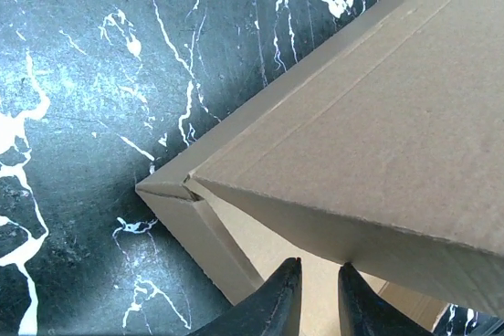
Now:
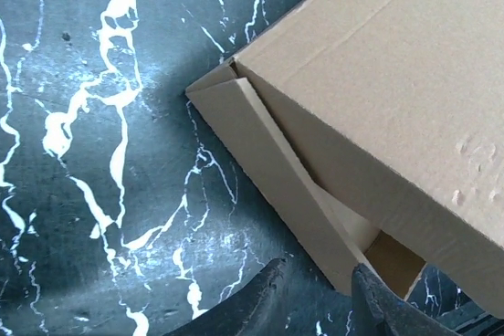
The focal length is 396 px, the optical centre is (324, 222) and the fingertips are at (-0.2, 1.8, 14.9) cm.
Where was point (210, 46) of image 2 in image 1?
[135, 156]
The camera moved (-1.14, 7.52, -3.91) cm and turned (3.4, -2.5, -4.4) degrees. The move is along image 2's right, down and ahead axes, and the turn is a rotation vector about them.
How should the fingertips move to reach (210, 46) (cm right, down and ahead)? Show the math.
Match in image 1: (135, 156)
Lens distortion: small
Corrected for the turn = (135, 156) rotated by (-3.4, 2.5, 4.4) degrees = (162, 168)
Shift in y = 168 − 46 = 122 px
Pixels from centre = 168 − 222 = -54 px
Depth = (focal length × move down − pixels from centre × move ahead) / shift = (396 × 7.52 − (-54) × (-3.91)) / 122 = (2977.92 − 211.14) / 122 = 2766.78 / 122 = 22.7 cm
Right of the camera = (x − centre x) × depth / focal length = (210 − 324) × 22.7 / 396 = -6.5 cm
Down from the camera = (y − centre y) × depth / focal length = (46 − 222) × 22.7 / 396 = -10.1 cm
Offset = (right, down, depth) − fingertips = (-6.5, -10.1, 22.7) − (-0.2, 1.8, 14.9) = (-6.3, -11.9, 7.8) cm
Would closing now pinch that exact spot? no
